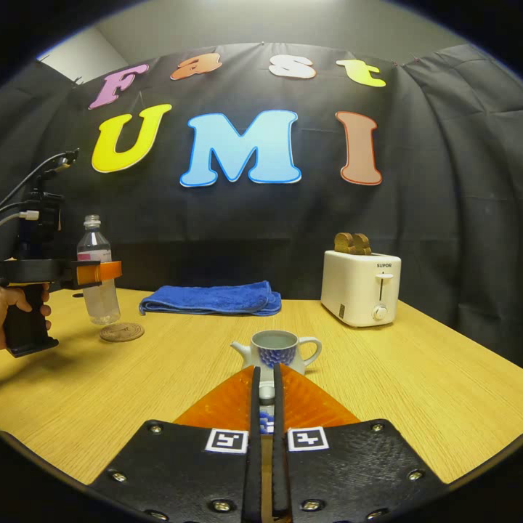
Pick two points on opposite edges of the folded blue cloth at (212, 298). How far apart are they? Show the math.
Physical span ≈ 35.7 cm
Opposite edges: (144, 298), (280, 298)
Span in pixels = 280 - 144 = 136 px
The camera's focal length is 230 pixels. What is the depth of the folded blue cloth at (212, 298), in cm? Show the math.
Distance = focal length * physical span / span in pixels = 230 * 35.7 / 136 = 60.4 cm
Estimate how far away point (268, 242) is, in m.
0.66
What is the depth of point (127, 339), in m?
0.36
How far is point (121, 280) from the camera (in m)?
0.68
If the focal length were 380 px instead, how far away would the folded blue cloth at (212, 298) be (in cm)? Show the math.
Distance = focal length * physical span / span in pixels = 380 * 35.7 / 136 = 99.8 cm
